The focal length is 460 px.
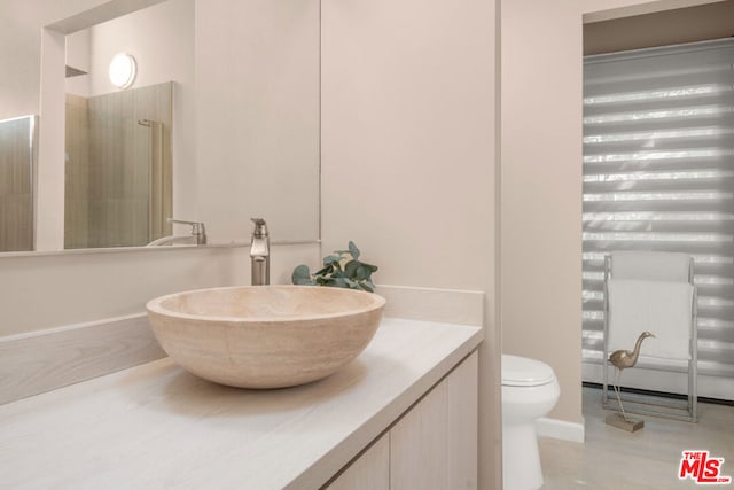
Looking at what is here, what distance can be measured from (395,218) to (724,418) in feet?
7.86

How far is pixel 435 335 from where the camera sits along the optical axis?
1078mm

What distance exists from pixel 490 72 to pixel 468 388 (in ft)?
2.57

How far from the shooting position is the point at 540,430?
234 cm

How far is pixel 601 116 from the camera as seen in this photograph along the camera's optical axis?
2.87 meters

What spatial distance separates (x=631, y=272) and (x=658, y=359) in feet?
1.64

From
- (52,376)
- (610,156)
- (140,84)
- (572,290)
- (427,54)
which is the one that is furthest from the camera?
(610,156)

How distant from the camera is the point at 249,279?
1168 mm

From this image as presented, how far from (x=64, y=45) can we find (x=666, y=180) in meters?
3.01

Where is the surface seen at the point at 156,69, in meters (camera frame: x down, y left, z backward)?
(-0.35, 0.42, -0.93)

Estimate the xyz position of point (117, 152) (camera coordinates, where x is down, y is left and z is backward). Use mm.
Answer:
(-167, 447, -833)

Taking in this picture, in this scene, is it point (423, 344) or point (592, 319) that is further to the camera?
point (592, 319)

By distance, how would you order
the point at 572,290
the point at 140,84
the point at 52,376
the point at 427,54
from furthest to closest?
the point at 572,290 → the point at 427,54 → the point at 140,84 → the point at 52,376

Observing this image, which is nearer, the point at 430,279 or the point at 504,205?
the point at 430,279

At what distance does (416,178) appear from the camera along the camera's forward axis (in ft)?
4.17

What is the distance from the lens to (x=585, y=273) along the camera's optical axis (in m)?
2.92

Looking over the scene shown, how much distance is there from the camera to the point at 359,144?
1.34m

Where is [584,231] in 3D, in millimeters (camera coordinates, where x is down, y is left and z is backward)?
(-86, -1354, -2893)

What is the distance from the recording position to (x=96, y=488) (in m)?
0.43

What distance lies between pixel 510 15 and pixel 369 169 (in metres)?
1.62

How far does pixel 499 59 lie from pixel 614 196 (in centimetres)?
199

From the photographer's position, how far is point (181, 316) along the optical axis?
2.05 feet

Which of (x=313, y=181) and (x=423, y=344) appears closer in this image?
(x=423, y=344)
